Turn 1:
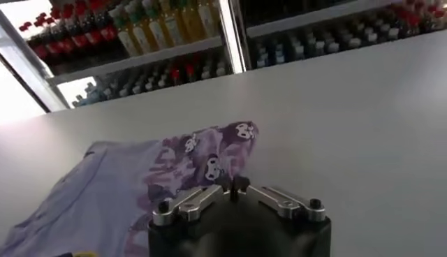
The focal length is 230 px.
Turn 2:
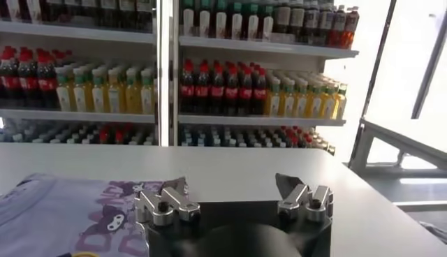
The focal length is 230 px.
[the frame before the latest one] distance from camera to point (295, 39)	40.7 inches
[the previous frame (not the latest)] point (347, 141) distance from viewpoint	10.8 inches
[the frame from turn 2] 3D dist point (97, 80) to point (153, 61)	15.8 inches
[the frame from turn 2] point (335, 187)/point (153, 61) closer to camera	Point (335, 187)
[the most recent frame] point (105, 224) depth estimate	12.3 inches
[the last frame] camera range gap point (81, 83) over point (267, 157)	17.4 inches
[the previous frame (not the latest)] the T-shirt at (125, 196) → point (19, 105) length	98.9 inches
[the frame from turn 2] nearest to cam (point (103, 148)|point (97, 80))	Point (103, 148)
